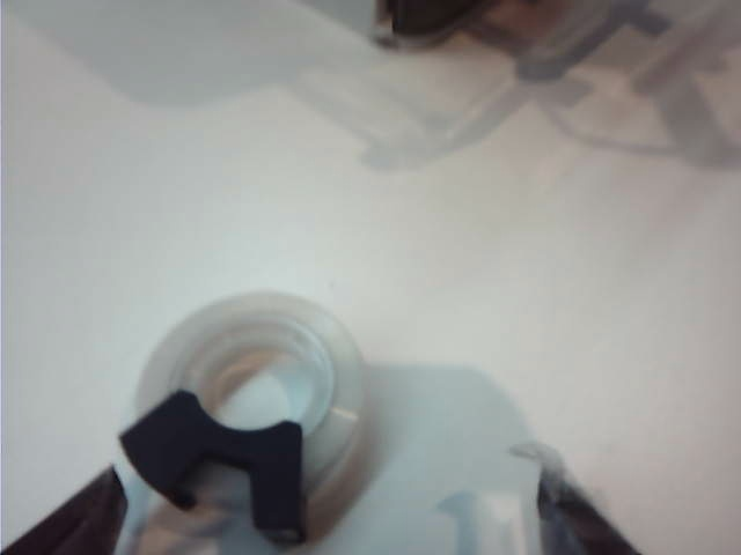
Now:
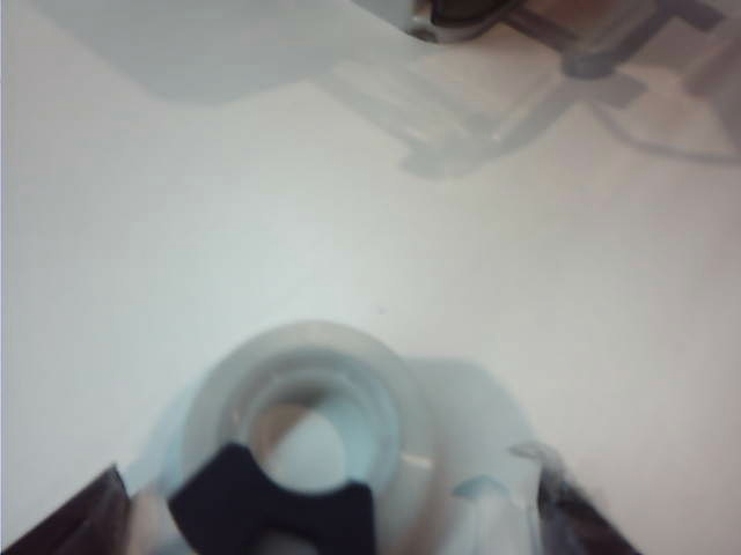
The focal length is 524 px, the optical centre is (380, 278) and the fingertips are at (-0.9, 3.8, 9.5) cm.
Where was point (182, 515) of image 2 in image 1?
[133, 448]
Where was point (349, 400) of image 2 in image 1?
[294, 360]
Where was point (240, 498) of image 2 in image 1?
[184, 435]
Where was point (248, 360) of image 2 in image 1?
[201, 322]
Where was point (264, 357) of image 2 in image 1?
[216, 320]
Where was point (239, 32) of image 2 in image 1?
[216, 41]
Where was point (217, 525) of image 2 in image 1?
[163, 457]
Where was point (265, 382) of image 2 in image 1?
[218, 343]
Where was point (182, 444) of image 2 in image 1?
[137, 394]
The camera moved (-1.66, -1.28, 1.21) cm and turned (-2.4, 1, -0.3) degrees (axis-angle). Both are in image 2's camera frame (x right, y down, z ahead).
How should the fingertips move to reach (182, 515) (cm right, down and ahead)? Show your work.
Match in image 1: (133, 448)
Lens distortion: small
With the camera's turn undone = (133, 448) rotated by (2.4, -1, 0.3) degrees = (124, 424)
Shift in y = 424 − 515 = -91 px
Pixels from centre = 424 − 278 = 146 px
Depth = (focal length × move down − pixels from centre × move ahead) ÷ shift = (524 × (-1.28) − 146 × 1.21) ÷ (-91) = (-670.72 − 176.66) ÷ (-91) = -847.38 ÷ (-91) = 9.3 cm
Right of the camera = (x − centre x) × depth ÷ focal length = (182 − 380) × 9.3 ÷ 524 = -3.5 cm
Down from the camera = (y − centre y) × depth ÷ focal length = (515 − 278) × 9.3 ÷ 524 = 4.2 cm
Offset = (right, down, depth) − fingertips = (-3.5, 4.2, 9.3) − (-0.9, 3.8, 9.5) = (-2.6, 0.4, -0.2) cm
Between the fingers? maybe
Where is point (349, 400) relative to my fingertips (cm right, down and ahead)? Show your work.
Match in image 1: (294, 360)
Lens distortion: small
With the camera's turn undone = (294, 360) rotated by (2.4, -1, 0.3) degrees = (285, 337)
Shift in x = 285 − 349 = -64 px
Pixels from centre = 285 − 380 = -95 px
Depth = (focal length × move right − pixels from centre × move ahead) ÷ shift = (524 × (-1.66) − (-95) × 1.21) ÷ (-64) = (-869.84 − (-114.95)) ÷ (-64) = -754.89 ÷ (-64) = 11.8 cm
Right of the camera = (x − centre x) × depth ÷ focal length = (349 − 380) × 11.8 ÷ 524 = -0.7 cm
Down from the camera = (y − centre y) × depth ÷ focal length = (400 − 278) × 11.8 ÷ 524 = 2.7 cm
Offset = (right, down, depth) − fingertips = (-0.7, 2.7, 11.8) − (-0.9, 3.8, 9.5) = (0.2, -1.1, 2.3) cm
Between the fingers? no
